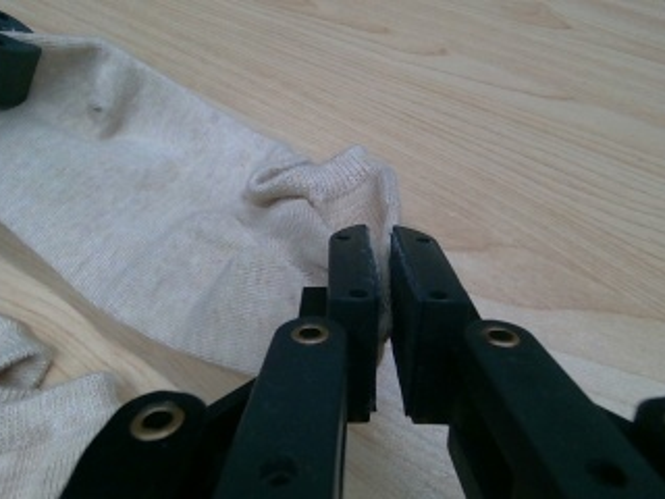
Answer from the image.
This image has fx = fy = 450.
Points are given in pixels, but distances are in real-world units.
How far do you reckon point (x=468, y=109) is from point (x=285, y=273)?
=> About 13.2 centimetres apart.
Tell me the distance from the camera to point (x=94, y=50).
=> Estimated at 16.2 centimetres.
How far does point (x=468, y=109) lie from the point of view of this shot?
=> Its depth is about 20.0 centimetres.
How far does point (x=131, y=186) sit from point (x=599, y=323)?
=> They're about 16.1 centimetres apart.
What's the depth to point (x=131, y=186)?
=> That's 15.6 centimetres.
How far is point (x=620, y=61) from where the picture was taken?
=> Roughly 22.5 centimetres from the viewpoint.
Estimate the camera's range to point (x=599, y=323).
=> Its depth is about 14.1 centimetres.
